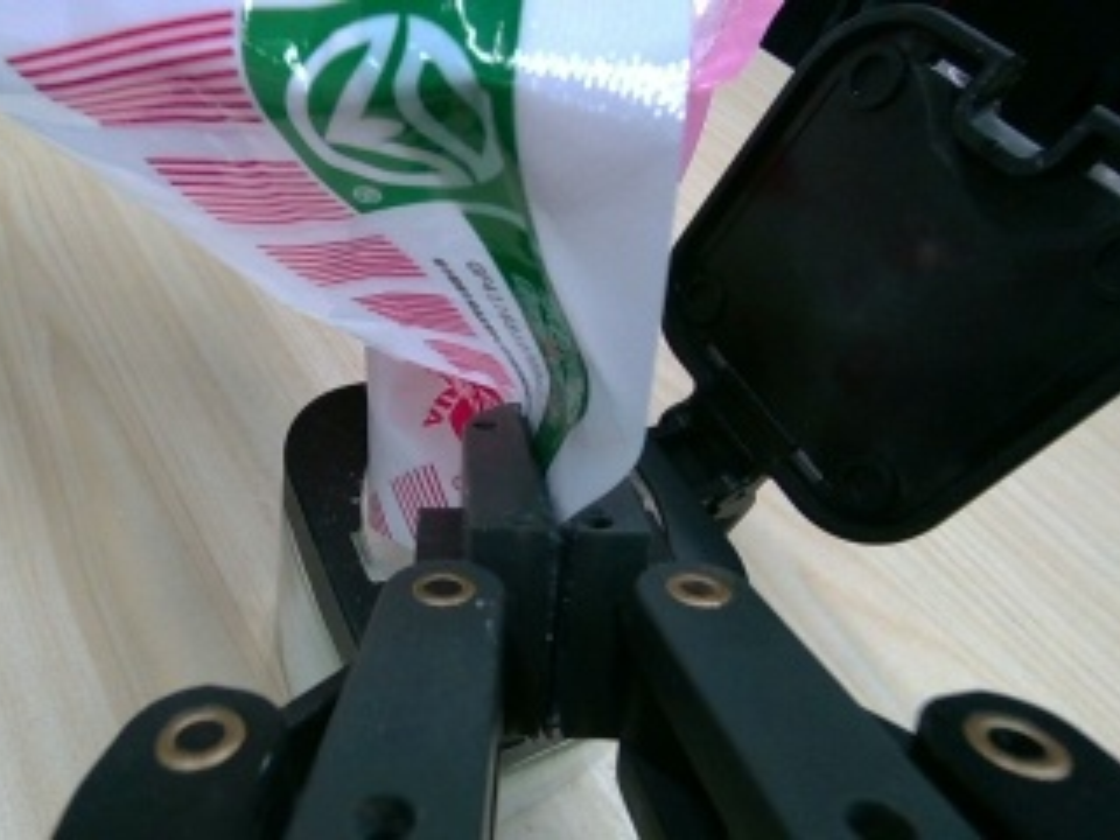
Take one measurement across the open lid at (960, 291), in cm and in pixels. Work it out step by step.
Physical size ≈ 7.4 cm
Edge pixels: (791, 81), (1070, 427)
Apparent size = √((1070 - 791)² + (427 - 81)²) = 444 px
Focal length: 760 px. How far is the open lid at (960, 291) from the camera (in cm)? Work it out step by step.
Depth = focal length · physical size / apparent size = 760 · 7.4 / 444 = 12.7 cm
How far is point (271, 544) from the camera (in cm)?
21.6
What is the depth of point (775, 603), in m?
0.239
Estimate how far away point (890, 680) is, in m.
0.230
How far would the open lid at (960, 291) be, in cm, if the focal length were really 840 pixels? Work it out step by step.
Depth = focal length · physical size / apparent size = 840 · 7.4 / 444 = 14.0 cm
